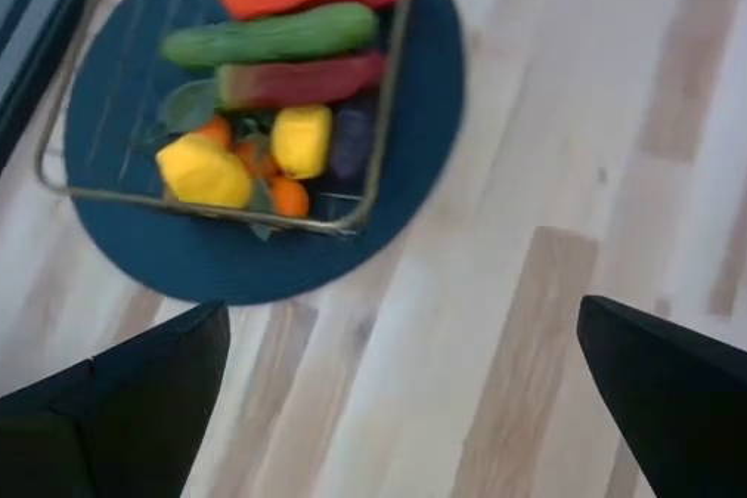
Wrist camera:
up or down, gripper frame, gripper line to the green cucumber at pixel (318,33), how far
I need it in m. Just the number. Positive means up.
0.076
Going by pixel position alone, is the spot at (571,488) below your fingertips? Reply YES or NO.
YES.
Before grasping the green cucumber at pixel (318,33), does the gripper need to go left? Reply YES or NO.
YES.
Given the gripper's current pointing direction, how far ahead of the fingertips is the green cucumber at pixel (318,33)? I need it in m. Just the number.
0.280
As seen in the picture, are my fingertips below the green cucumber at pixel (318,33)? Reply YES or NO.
YES.
